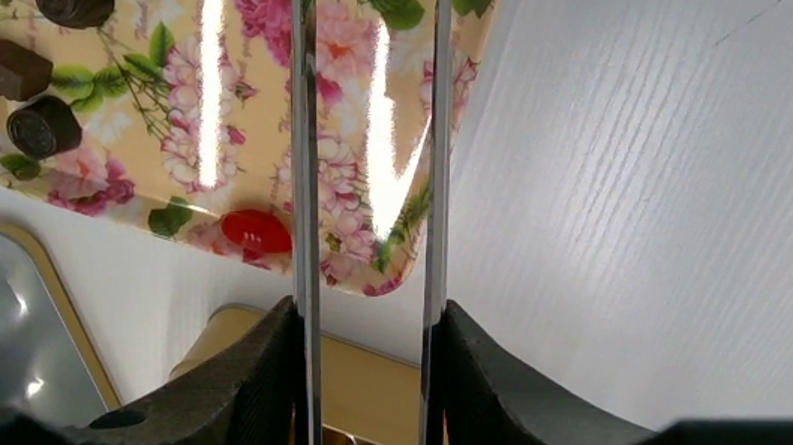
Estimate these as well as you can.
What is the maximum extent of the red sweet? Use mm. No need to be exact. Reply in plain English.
About 30 mm, I think.
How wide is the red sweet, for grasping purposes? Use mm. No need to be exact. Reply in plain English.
Looks like 20 mm.
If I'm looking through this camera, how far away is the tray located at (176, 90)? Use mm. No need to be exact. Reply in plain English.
That's 252 mm.
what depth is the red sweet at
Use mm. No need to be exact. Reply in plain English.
265 mm from the camera.
